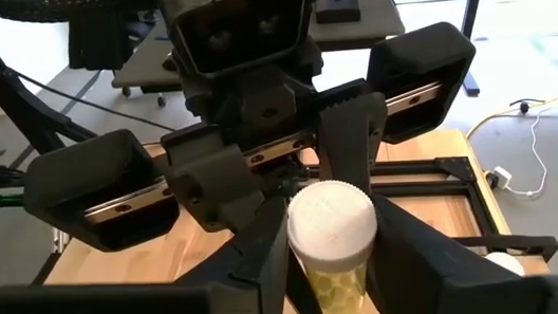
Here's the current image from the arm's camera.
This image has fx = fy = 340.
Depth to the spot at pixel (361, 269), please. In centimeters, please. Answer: It's 9.8 centimeters away.
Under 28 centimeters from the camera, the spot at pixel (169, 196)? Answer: Yes.
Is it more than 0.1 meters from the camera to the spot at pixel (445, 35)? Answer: Yes.
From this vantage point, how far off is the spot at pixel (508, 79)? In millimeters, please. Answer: 2204 millimeters or so.
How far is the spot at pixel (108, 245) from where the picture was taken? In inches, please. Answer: It's 6.3 inches away.
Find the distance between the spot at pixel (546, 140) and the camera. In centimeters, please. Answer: About 178.1 centimeters from the camera.
